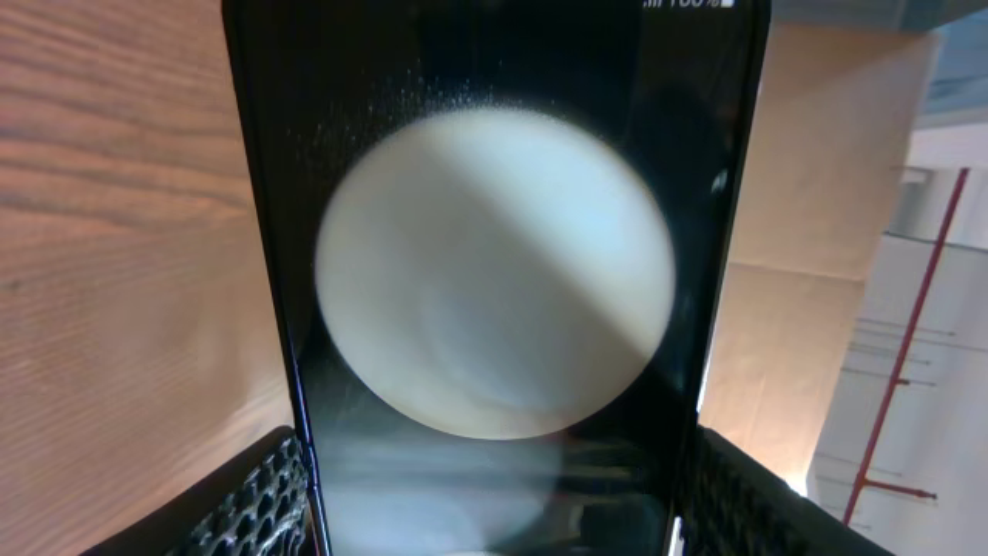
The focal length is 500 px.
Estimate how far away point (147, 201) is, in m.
0.266
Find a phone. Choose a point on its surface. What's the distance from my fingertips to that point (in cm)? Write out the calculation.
Where the fingertips would meet: pixel (492, 456), depth ≈ 9.5 cm
Phone: pixel (636, 70), depth ≈ 6.9 cm
Forward = object depth − fingertip depth = 6.9 − 9.5 = -2.6 cm
Right of the fingertips ≈ 2.0 cm
Down from the fingertips ≈ -6.3 cm
Straight-line distance = √(forward² + right² + down²) = √((-2.6)² + 2.0² + (-6.3)²) = 7.1 cm
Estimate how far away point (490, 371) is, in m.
0.086
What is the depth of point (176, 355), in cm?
30.9
